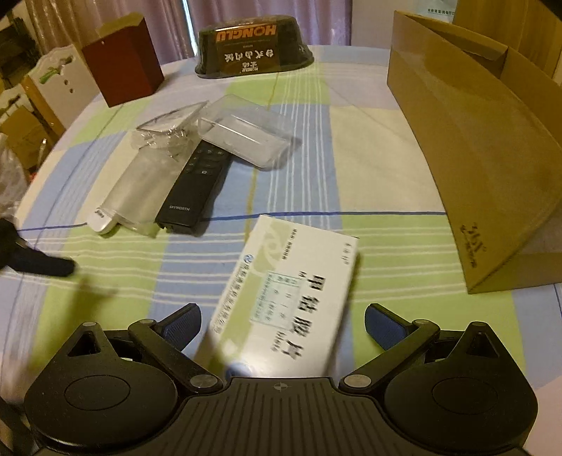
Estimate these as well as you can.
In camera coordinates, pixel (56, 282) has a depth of nineteen centimetres.
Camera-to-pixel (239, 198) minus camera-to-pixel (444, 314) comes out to seven centimetres.
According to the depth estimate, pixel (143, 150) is twenty-two centimetres from the camera.
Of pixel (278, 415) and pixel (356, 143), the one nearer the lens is pixel (278, 415).
